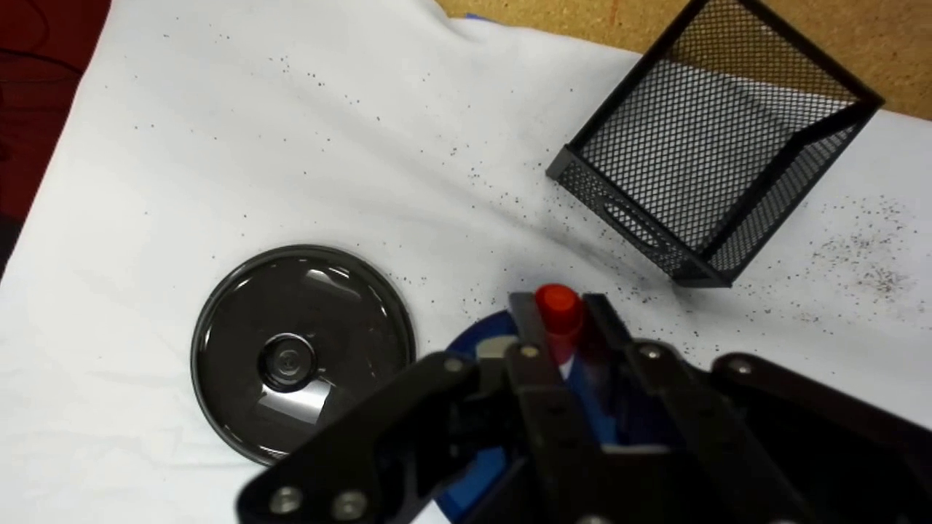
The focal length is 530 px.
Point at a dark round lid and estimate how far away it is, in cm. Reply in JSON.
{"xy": [302, 343], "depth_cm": 28.7}
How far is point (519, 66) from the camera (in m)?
0.30
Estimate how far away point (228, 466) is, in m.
0.29
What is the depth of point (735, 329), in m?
0.29
